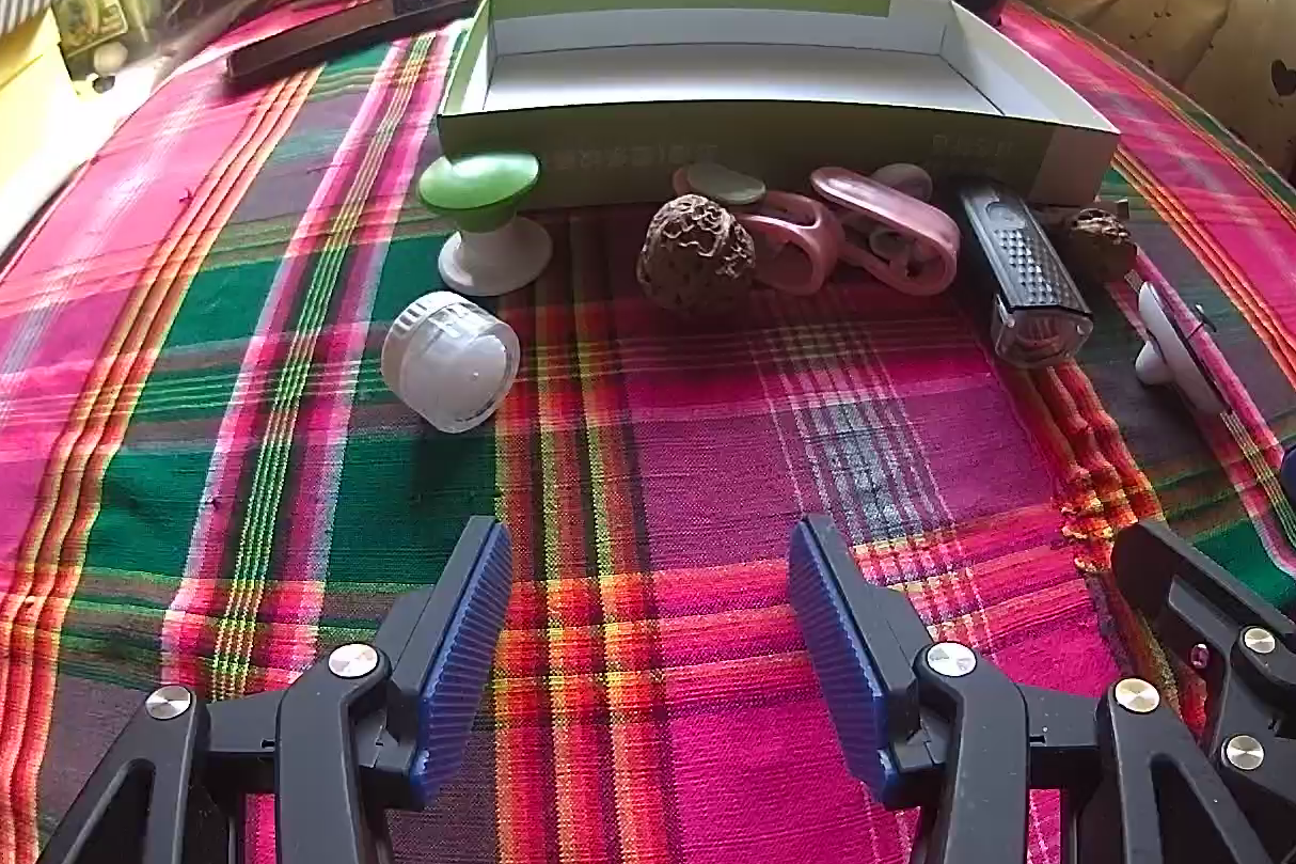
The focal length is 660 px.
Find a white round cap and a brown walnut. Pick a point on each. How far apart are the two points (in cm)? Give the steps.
White round cap: at (449, 362), depth ~ 13.3 cm
Brown walnut: at (696, 255), depth ~ 15.2 cm
Gap in the image plane ~ 5.8 cm
Depth gap = 15.2 - 13.3 = 1.9 cm
Total distance = sqrt(gap in the image plane**2 + depth gap**2) = sqrt(5.8**2 + 1.9**2) = 6.1 cm
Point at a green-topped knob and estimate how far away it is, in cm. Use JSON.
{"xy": [485, 216], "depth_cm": 16.1}
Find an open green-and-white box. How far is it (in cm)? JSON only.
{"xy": [757, 142], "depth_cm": 18.9}
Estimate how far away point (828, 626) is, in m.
0.09
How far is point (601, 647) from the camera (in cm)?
11.3
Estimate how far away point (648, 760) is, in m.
0.10
